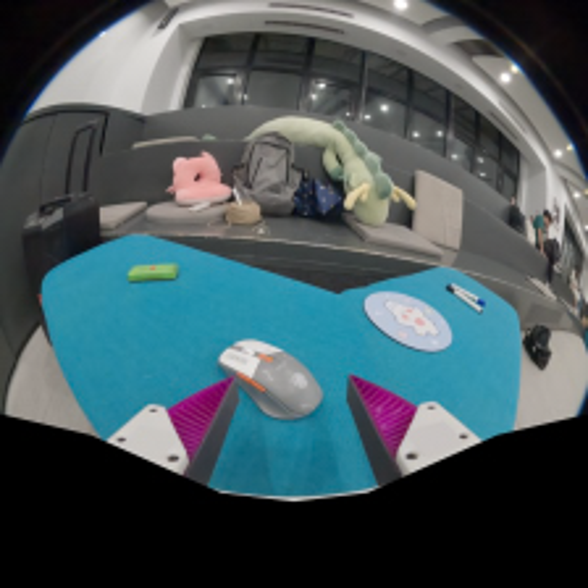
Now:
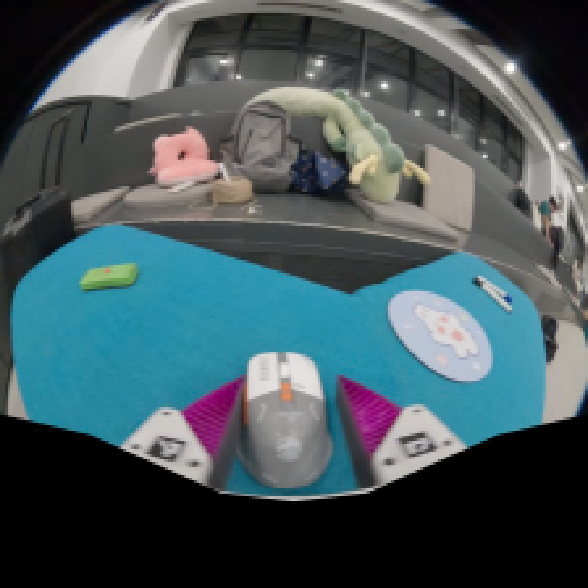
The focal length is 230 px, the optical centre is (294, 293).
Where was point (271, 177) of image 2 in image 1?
[277, 202]
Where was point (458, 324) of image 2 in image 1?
[421, 314]
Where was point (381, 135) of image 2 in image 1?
[373, 164]
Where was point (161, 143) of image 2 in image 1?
[179, 164]
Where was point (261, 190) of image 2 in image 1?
[268, 213]
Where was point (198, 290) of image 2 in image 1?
[227, 285]
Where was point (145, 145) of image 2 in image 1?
[164, 165]
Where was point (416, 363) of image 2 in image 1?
[381, 335]
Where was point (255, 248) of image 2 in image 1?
[264, 262]
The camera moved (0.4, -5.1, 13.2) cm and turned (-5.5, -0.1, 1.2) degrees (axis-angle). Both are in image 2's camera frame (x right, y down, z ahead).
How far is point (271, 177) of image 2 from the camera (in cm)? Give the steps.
Match in image 1: (277, 202)
Lens distortion: too large to triangulate
Estimated depth ≈ 84.1 cm
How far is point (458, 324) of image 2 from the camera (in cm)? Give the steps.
Match in image 1: (421, 314)
Lens distortion: too large to triangulate
Estimated depth ≈ 30.0 cm
